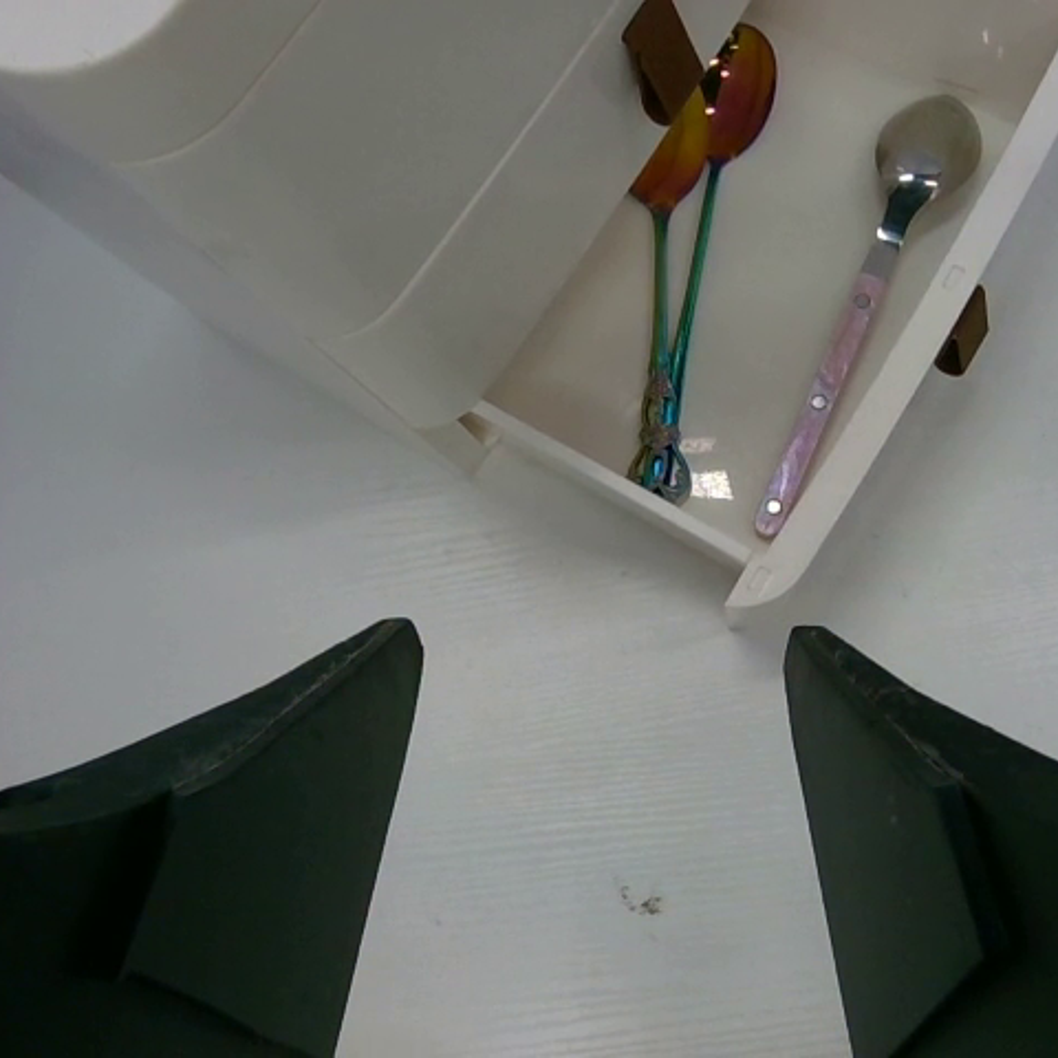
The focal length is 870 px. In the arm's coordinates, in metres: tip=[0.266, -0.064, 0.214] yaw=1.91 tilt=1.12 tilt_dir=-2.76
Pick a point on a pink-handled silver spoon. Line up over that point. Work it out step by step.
Pink-handled silver spoon: at (929, 144)
Spot straight below the gripper: (668, 703)
Gap right in the image ≈ 0.112 m
Gap up in the image ≈ 0.225 m
Image right, in the arm's axes = (cos(yaw), sin(yaw)) = (cos(1.91), sin(1.91)) = (-0.333, 0.943)
Image up, in the arm's axes = (-sin(yaw), cos(yaw)) = (-0.943, -0.333)
Move = gap right × image right + gap up × image up = 0.112 × (-0.333, 0.943) + 0.225 × (-0.943, -0.333) = (-0.249, 0.031) m
Target = tip + move = (0.266, -0.064) + (-0.249, 0.031) = (0.017, -0.033) m
Length of the move = √((-0.249)² + 0.031²) = 0.251 m
Lined up before moving (within 0.02 m)? 0.251 ≥ 0.02, so no
